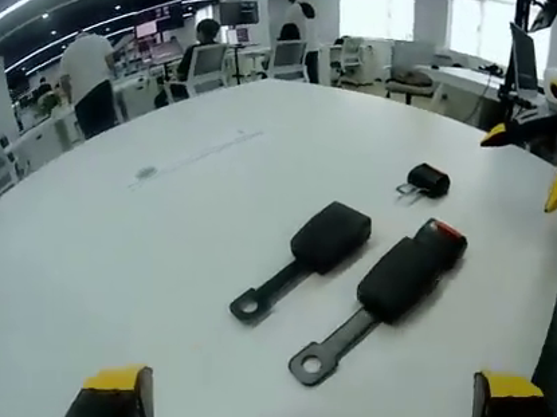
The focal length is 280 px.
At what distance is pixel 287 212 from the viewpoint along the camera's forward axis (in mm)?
326

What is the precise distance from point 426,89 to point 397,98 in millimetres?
447

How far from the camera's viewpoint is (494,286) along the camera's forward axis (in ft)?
0.685

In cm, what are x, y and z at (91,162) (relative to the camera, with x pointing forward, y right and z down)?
(55.3, -43.6, -11.5)

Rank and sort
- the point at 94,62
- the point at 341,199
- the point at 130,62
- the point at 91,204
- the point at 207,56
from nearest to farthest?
the point at 341,199, the point at 91,204, the point at 94,62, the point at 207,56, the point at 130,62

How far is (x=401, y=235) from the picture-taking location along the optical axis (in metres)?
0.279

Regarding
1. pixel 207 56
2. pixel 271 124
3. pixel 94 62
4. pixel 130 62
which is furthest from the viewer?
pixel 130 62

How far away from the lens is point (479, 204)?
313mm

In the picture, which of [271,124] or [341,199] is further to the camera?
[271,124]

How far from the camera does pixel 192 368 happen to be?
18.2 cm

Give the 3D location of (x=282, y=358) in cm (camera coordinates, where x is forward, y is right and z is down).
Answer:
(18.5, 0.1, 10.8)

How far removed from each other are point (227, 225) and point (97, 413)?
0.855ft

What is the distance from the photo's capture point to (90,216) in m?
0.363

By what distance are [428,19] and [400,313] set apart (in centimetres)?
464.9

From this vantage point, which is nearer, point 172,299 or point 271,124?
point 172,299

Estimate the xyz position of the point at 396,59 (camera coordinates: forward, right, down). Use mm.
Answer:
(2455, 1158, -1572)

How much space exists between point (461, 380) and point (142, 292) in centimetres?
28.6

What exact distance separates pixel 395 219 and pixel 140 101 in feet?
9.387

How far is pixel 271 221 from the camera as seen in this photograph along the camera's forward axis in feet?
1.036

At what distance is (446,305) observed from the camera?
20.4cm

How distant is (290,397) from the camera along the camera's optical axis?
16.0 cm

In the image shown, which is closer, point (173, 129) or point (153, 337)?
point (153, 337)

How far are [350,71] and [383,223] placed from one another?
387.2 centimetres
